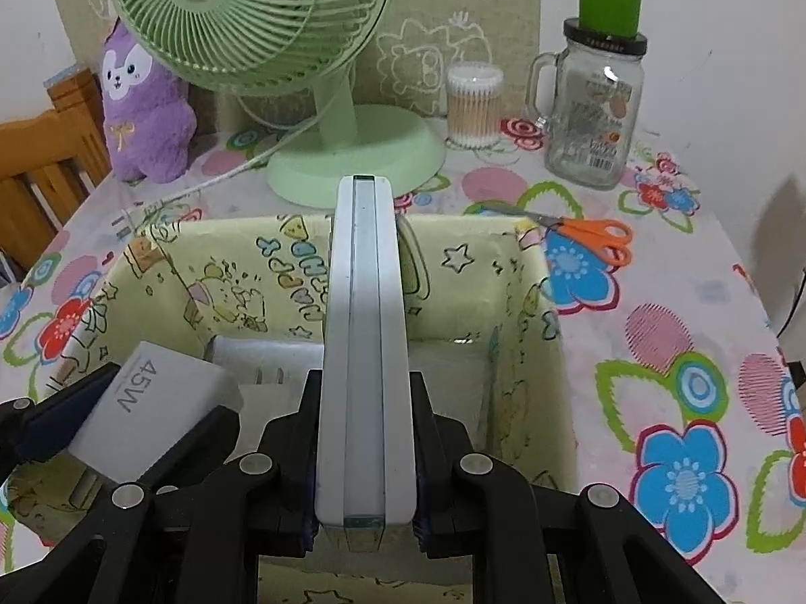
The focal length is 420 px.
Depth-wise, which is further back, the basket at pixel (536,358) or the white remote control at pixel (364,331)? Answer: From the camera's viewpoint, the farther of the basket at pixel (536,358) and the white remote control at pixel (364,331) is the basket.
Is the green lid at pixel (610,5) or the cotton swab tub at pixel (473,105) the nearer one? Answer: For the green lid at pixel (610,5) versus the cotton swab tub at pixel (473,105), closer to the camera is the green lid.
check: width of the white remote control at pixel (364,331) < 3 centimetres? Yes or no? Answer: yes
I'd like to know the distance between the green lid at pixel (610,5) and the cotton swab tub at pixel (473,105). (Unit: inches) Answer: The distance separating the green lid at pixel (610,5) and the cotton swab tub at pixel (473,105) is roughly 6.5 inches.
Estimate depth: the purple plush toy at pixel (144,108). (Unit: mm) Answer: Looking through the camera, the purple plush toy at pixel (144,108) is about 376 millimetres away.
